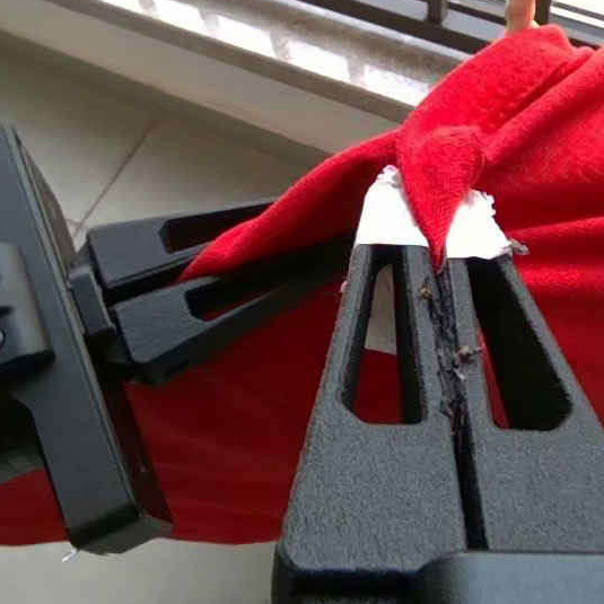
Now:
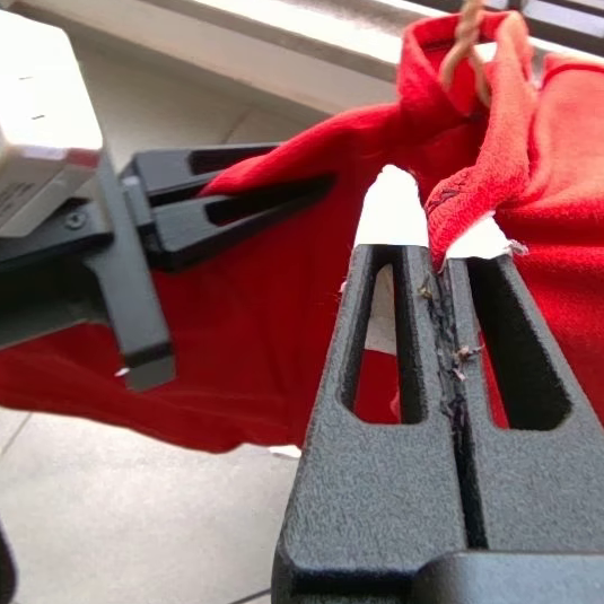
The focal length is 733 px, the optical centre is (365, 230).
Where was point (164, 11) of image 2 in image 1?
[69, 12]
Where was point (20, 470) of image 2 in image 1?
out of view
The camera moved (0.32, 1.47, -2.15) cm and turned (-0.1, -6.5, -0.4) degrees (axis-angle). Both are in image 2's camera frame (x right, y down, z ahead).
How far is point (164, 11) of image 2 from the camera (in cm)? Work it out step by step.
Match in image 1: (69, 12)
Lens distortion: small
Without the rotation = (69, 12) rotated by (0.1, 6.5, 0.4) degrees = (163, 17)
Disparity in y = 17 - 11 = 6 px, too small to triangulate
Depth by eye ~ 123.0 cm
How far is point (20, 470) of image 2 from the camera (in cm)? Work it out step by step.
Match in image 1: out of view, so can't triangulate
Depth by eye ~ 110.7 cm
